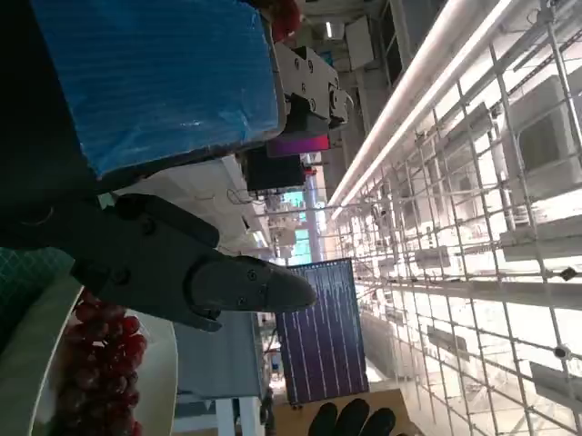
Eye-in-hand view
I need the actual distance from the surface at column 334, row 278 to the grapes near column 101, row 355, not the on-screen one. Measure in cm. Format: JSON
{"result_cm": 118.8}
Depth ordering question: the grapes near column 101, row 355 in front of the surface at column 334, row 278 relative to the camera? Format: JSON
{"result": true}
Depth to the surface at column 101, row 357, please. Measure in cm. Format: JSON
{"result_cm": 30.1}
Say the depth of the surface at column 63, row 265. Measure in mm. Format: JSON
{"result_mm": 319}
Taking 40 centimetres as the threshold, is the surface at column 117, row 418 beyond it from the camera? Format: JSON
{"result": false}
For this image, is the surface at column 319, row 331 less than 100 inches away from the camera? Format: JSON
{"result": true}
